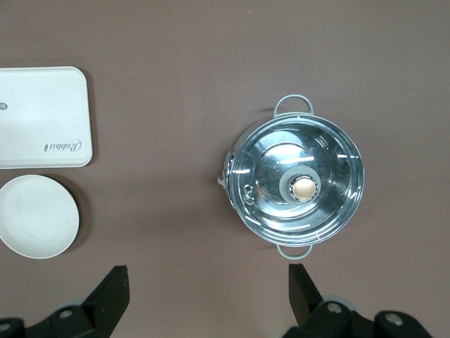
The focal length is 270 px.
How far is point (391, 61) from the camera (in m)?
0.58
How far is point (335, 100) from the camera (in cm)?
59.5
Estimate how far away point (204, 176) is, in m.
0.62
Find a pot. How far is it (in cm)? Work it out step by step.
Position in the image: (291, 179)
Endpoints: (247, 226), (342, 131)
Apparent span = √((342 - 247)² + (226 - 131)²) = 134 px
Actual span ≈ 24.0 cm
Distance = focal length × actual span / apparent span = 270 × 24.0 / 134 = 48.4 cm
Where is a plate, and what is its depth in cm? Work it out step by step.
Position in the image: (39, 217)
Endpoints: (39, 175), (39, 258)
Apparent span = 258 - 175 = 83 px
Actual span ≈ 20.0 cm
Distance = focal length × actual span / apparent span = 270 × 20.0 / 83 = 65.1 cm
